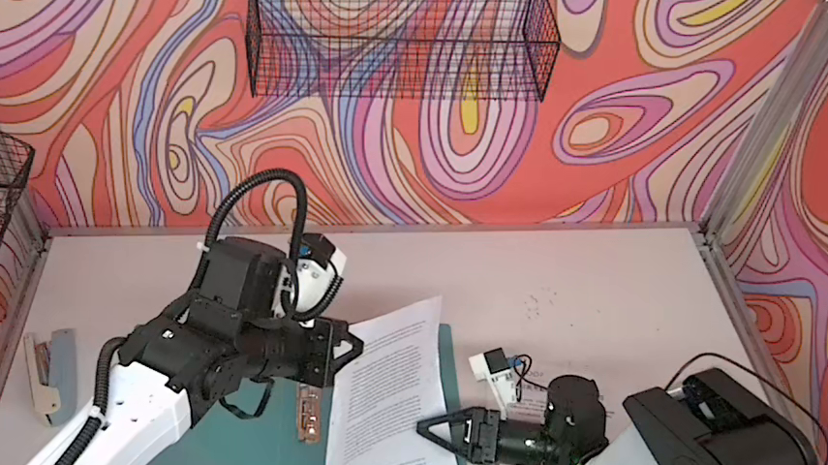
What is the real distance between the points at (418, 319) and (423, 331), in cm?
1.9
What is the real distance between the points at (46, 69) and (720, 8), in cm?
97.0
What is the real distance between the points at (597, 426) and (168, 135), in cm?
77.5
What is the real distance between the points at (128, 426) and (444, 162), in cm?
82.2
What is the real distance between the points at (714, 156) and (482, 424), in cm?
68.4
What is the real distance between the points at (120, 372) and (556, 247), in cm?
92.4
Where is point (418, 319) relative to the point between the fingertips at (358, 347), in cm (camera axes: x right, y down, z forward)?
7.7, -2.8, 10.8
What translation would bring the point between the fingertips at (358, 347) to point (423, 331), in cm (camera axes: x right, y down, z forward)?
8.4, -1.2, 11.4
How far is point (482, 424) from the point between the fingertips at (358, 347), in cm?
19.7
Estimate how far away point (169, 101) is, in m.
1.092
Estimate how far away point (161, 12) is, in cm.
98.0
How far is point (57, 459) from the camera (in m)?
0.475
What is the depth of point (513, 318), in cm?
111.7
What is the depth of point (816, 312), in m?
1.014
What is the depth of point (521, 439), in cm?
85.7
